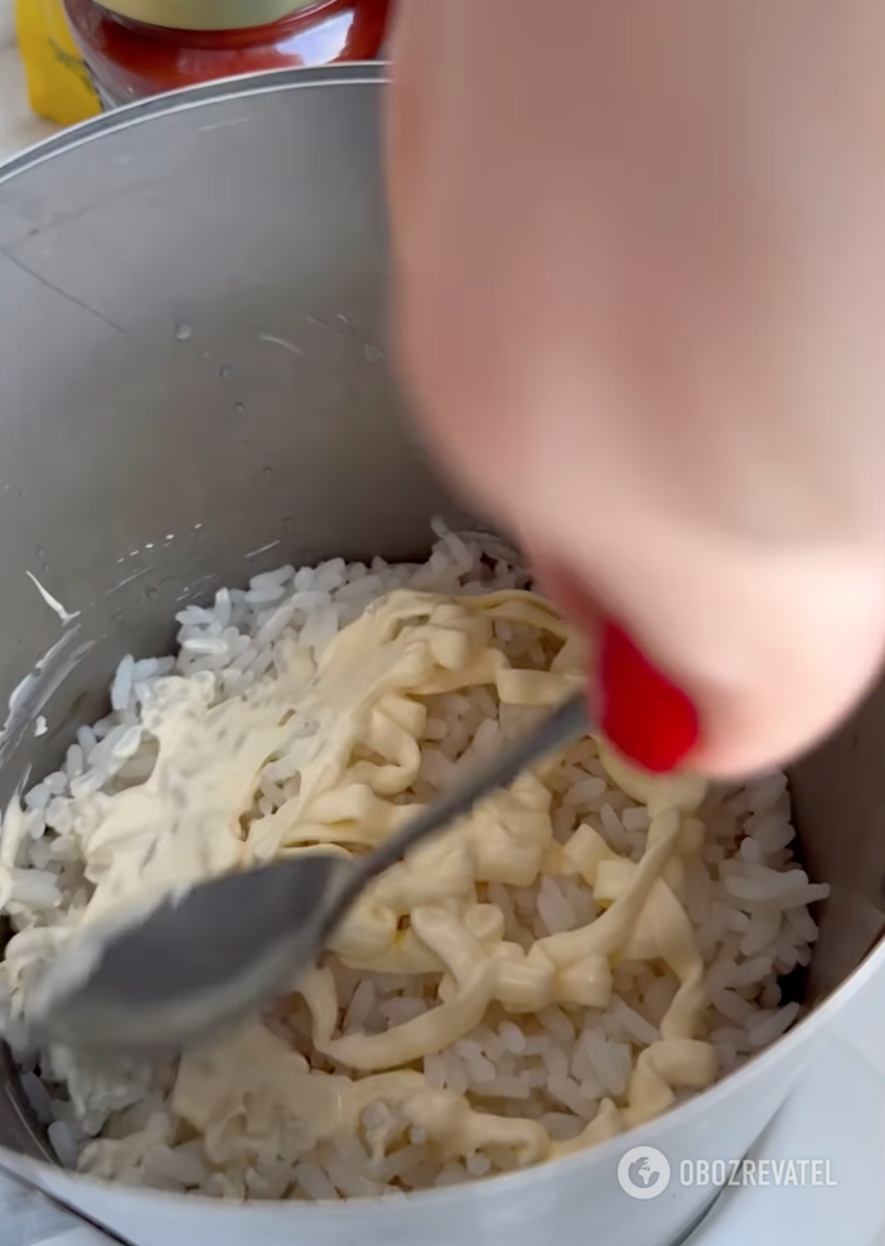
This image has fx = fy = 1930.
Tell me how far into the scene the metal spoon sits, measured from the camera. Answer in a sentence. It's about 38.1 centimetres away.
